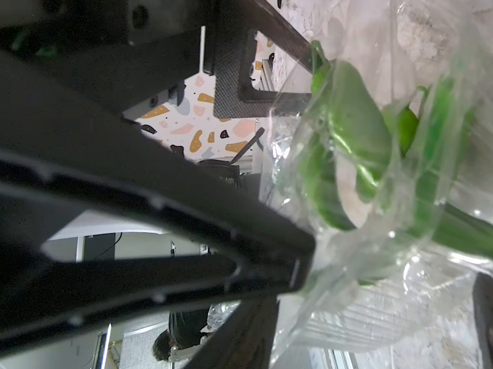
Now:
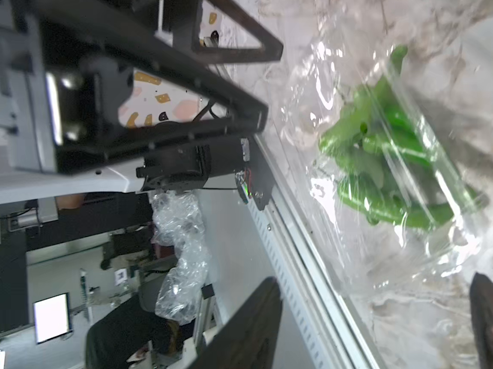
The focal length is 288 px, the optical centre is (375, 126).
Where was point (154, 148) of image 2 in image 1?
moved
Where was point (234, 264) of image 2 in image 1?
hidden
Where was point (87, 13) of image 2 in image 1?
moved
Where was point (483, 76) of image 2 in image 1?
out of view
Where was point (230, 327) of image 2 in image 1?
on the gripper
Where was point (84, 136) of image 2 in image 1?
moved
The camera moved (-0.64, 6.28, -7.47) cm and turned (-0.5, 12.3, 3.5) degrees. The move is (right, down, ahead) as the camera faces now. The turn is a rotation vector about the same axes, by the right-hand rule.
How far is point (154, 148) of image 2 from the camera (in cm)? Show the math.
Match in image 1: it moved, so can't triangulate
Depth ≈ 12.4 cm
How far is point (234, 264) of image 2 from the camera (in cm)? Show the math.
Match in image 1: hidden, so can't triangulate
Depth ≈ 58.2 cm
